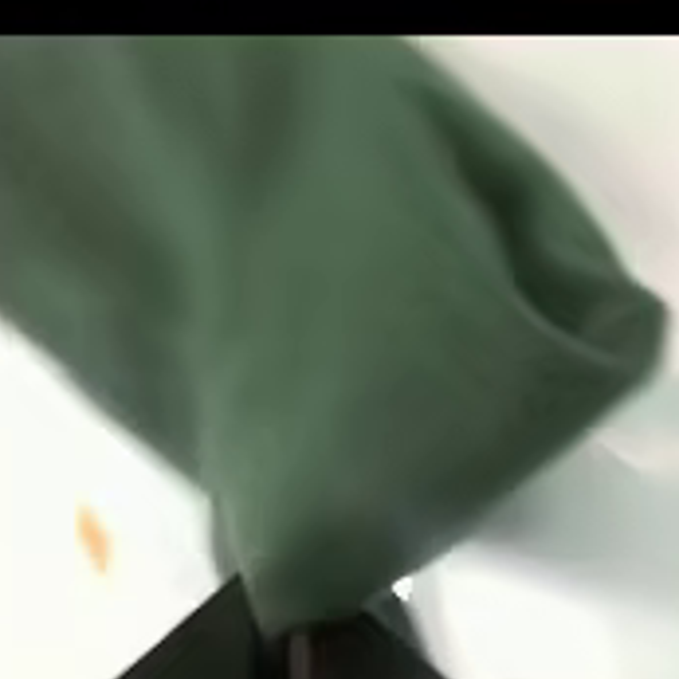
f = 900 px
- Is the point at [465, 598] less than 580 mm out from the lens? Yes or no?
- Yes
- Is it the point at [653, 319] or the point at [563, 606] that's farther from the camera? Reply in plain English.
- It would be the point at [563, 606].
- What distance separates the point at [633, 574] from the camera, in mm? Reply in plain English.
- It's 224 mm away.
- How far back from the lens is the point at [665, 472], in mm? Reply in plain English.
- The depth is 213 mm.
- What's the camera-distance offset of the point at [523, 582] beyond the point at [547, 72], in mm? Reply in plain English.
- I'd say 43 mm.
